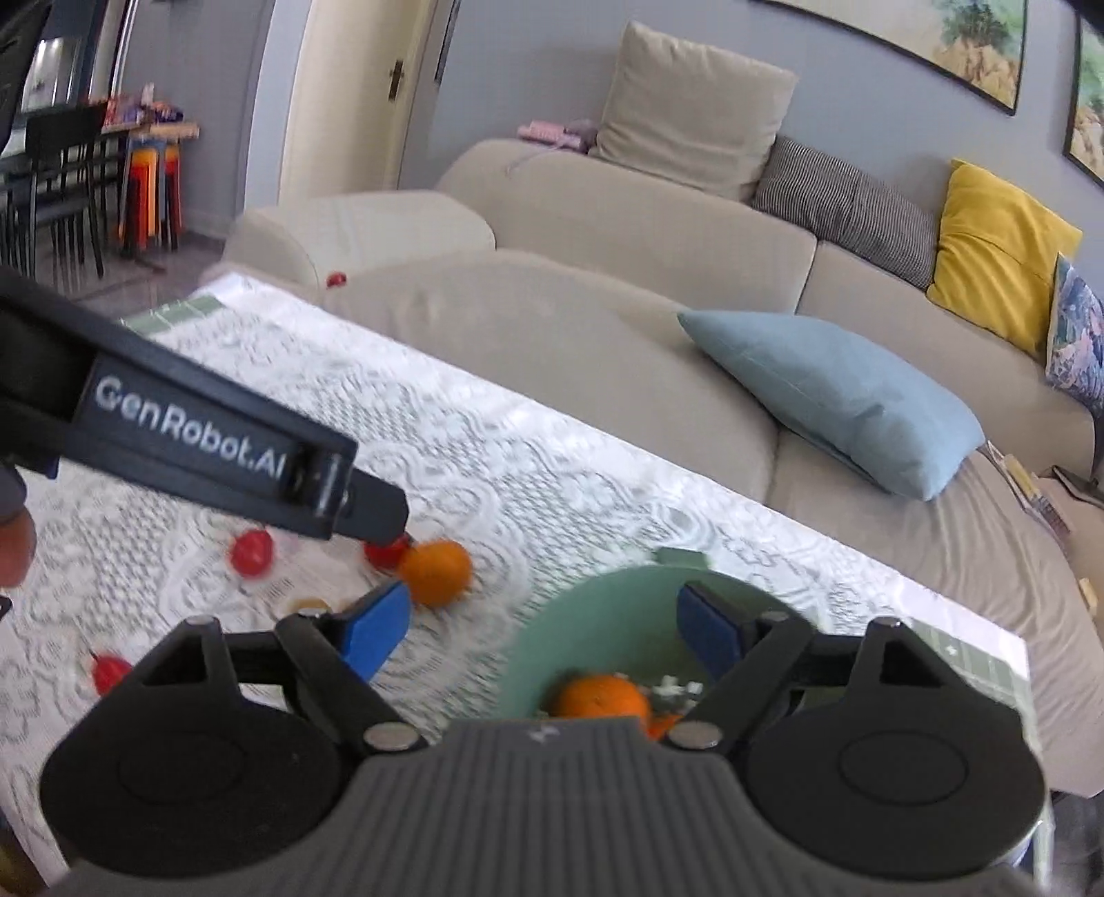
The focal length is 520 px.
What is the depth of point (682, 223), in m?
1.093
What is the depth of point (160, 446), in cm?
5.8
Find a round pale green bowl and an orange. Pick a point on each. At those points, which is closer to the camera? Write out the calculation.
Round pale green bowl: at (611, 624), depth ≈ 26.6 cm
Orange: at (435, 571), depth ≈ 29.7 cm
Depths: 26.6 < 29.7
Closer: round pale green bowl
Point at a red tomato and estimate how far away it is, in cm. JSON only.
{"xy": [250, 553], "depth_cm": 28.3}
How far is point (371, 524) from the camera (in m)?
0.136
